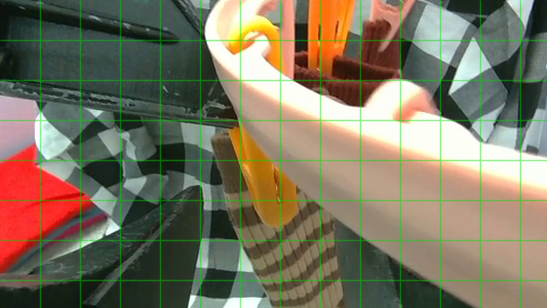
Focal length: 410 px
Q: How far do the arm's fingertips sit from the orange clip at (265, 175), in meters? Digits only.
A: 0.020
